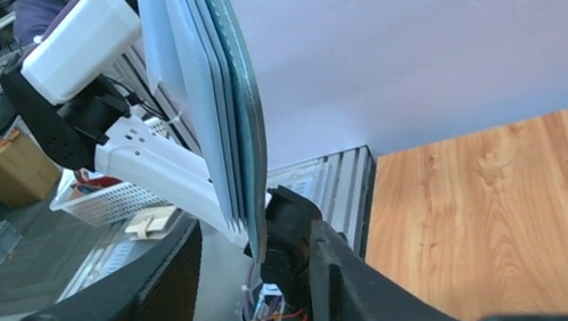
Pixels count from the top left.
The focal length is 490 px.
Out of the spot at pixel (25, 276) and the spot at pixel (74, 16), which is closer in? the spot at pixel (74, 16)
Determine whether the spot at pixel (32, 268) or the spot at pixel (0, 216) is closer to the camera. the spot at pixel (32, 268)
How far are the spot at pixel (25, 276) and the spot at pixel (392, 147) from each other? 2938 mm
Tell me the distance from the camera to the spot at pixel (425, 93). 756 mm
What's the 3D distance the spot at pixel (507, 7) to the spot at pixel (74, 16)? 539 mm
